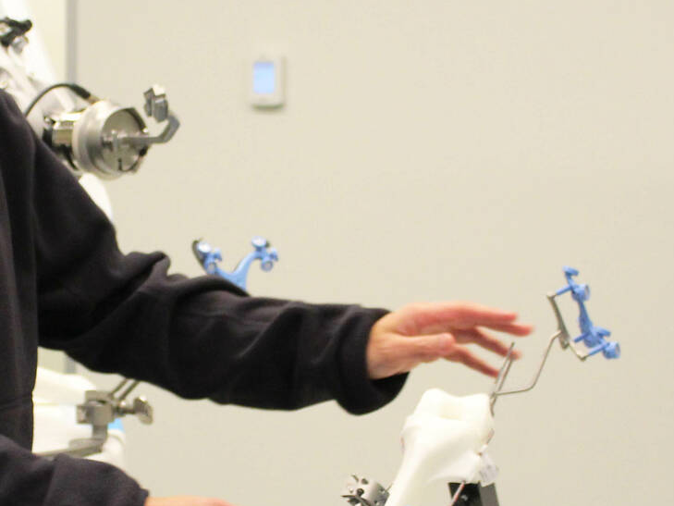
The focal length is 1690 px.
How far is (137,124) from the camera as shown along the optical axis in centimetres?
221

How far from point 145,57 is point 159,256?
2.30 m

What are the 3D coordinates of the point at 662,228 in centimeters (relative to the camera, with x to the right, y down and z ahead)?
(66, -5, 355)

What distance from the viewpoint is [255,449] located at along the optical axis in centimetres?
391

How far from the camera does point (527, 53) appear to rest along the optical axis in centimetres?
364

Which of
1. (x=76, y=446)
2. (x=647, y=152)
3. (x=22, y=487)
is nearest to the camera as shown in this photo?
(x=22, y=487)

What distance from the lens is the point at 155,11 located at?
394 centimetres

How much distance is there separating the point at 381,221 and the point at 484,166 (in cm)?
26

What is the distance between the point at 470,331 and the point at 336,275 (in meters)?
2.28

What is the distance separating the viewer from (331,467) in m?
3.84

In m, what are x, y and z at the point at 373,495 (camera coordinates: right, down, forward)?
(0.03, 0.19, 1.32)

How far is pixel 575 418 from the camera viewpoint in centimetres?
364

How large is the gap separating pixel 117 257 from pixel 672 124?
2.06 m

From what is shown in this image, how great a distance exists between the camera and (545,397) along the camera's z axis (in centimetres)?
366

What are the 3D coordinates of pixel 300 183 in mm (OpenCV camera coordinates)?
(-83, -156, 3842)

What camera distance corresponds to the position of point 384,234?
3.77 metres

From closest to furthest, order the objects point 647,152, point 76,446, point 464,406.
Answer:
point 464,406 < point 76,446 < point 647,152

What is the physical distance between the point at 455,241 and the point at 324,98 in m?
0.44

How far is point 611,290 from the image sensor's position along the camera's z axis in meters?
3.61

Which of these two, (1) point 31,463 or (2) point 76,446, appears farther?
(2) point 76,446

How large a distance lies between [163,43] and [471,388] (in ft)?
3.49

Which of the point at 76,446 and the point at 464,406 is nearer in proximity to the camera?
the point at 464,406

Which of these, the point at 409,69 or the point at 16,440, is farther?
the point at 409,69
